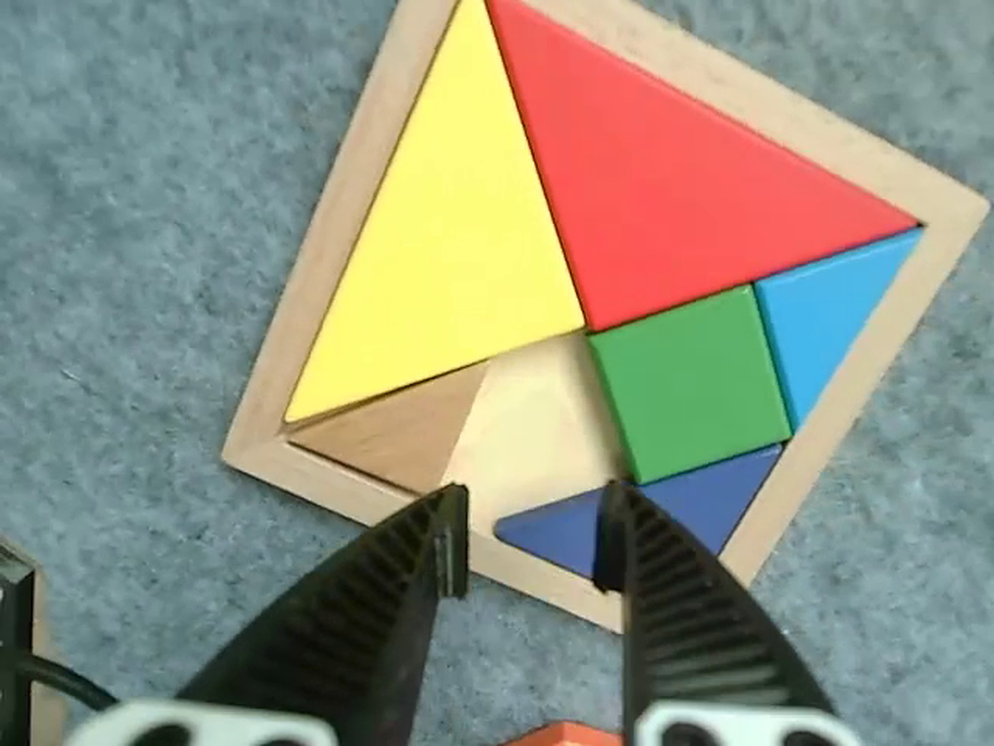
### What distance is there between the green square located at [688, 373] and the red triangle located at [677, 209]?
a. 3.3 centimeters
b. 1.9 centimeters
a. 3.3 centimeters

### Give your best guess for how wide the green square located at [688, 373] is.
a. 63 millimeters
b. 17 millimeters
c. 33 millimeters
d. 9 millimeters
c. 33 millimeters

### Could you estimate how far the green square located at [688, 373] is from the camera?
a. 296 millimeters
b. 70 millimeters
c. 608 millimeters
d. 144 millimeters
d. 144 millimeters

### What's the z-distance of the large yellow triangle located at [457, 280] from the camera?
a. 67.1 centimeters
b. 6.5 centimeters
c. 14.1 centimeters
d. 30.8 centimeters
c. 14.1 centimeters

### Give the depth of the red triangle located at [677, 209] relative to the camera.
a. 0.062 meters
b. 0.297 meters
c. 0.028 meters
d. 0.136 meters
d. 0.136 meters

